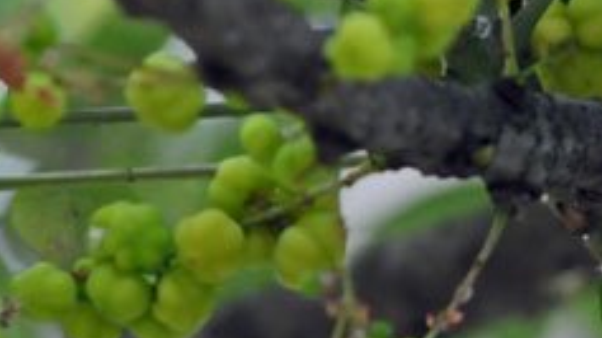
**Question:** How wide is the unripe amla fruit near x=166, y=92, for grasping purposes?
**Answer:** About 16 mm

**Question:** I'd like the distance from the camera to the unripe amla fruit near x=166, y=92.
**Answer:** About 737 mm

